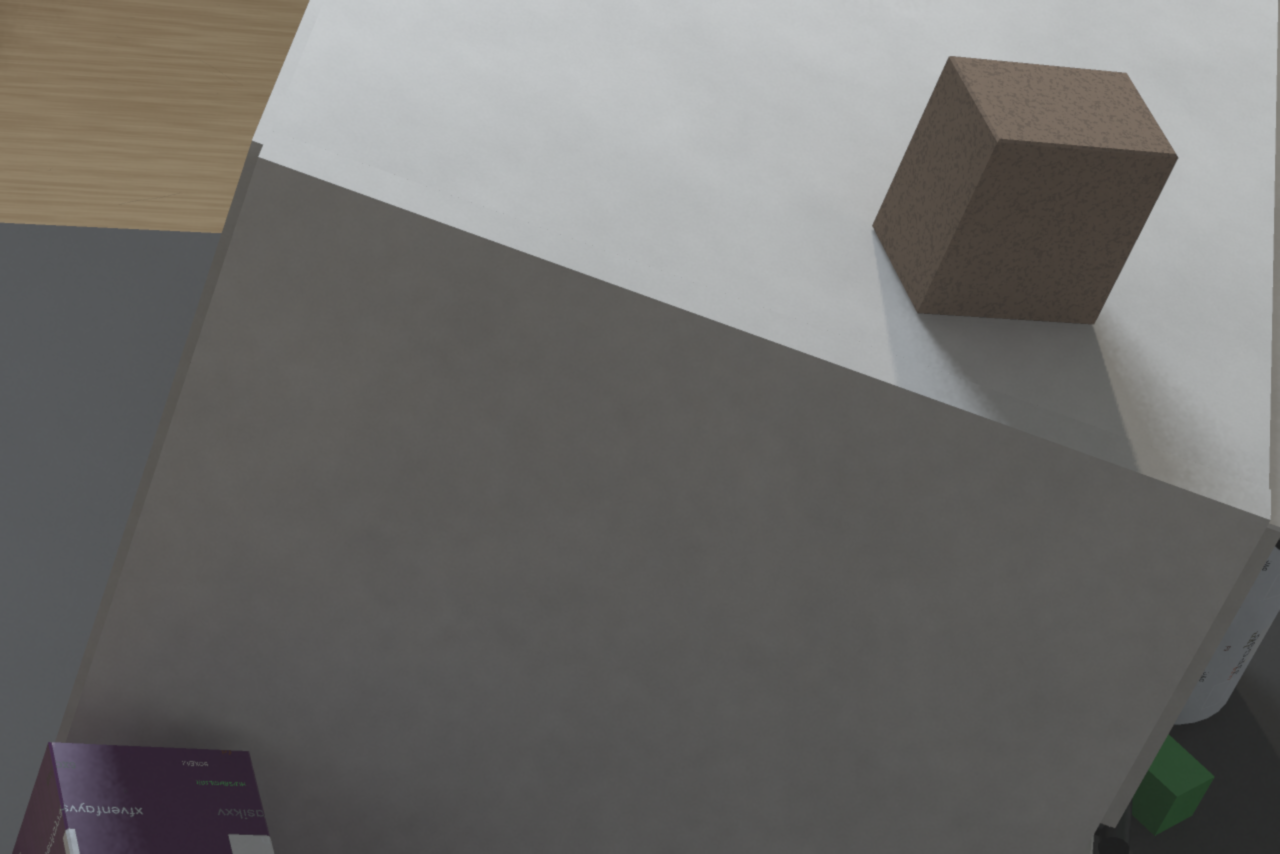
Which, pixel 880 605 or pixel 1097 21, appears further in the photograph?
pixel 1097 21

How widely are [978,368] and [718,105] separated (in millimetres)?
127

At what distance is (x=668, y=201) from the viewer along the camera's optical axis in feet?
3.829

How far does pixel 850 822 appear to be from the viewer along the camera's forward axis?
123.2 centimetres

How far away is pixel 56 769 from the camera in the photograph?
120.2cm

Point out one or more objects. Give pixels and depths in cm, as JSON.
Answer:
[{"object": "box", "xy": [1023, 191], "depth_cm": 114.2}]

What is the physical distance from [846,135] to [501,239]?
15.0 centimetres

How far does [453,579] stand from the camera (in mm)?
1197

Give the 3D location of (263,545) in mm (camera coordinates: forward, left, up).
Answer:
(1199, 114, -36)

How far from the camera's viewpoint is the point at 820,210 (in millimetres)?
1190

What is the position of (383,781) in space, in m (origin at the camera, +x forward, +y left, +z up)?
(1.249, 0.081, -0.112)

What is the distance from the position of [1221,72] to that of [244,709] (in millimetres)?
392

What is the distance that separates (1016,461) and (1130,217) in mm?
82

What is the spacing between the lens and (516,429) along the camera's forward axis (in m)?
1.160

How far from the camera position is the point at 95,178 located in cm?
296.6

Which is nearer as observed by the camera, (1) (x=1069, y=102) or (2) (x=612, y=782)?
(1) (x=1069, y=102)

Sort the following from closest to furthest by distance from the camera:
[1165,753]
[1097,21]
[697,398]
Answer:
1. [697,398]
2. [1097,21]
3. [1165,753]

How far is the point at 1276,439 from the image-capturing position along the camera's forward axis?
1.206m
